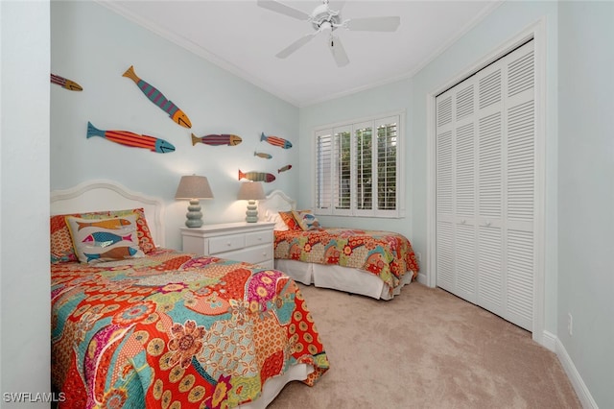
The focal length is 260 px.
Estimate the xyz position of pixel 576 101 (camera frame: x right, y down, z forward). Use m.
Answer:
(1.63, -0.62, 1.57)

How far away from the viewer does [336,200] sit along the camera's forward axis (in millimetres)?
4355

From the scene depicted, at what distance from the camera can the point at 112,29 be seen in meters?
2.31

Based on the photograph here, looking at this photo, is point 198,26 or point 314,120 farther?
point 314,120

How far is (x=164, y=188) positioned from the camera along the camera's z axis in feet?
8.86

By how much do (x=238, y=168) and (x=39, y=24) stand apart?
8.50 ft

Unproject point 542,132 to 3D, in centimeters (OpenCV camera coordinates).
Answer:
(174, -53, 191)

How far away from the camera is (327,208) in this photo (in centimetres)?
444

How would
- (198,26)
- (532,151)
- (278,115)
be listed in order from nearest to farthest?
(532,151) → (198,26) → (278,115)

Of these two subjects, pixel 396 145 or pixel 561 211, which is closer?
pixel 561 211

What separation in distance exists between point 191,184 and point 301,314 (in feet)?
5.87

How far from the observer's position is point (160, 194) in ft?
8.75

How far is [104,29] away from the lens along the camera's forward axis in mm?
2254

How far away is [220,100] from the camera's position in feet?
10.8

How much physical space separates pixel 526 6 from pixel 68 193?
3.84 meters

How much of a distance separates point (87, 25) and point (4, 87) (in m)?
1.84

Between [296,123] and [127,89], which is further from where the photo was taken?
[296,123]

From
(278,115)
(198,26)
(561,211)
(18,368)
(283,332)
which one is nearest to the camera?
(18,368)

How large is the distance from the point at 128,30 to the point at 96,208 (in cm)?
168

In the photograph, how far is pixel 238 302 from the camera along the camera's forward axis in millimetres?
1226

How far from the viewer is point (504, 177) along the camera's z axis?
91.5 inches

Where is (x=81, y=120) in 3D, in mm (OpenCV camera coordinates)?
(-1855, -689, 2131)

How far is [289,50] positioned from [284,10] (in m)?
0.47
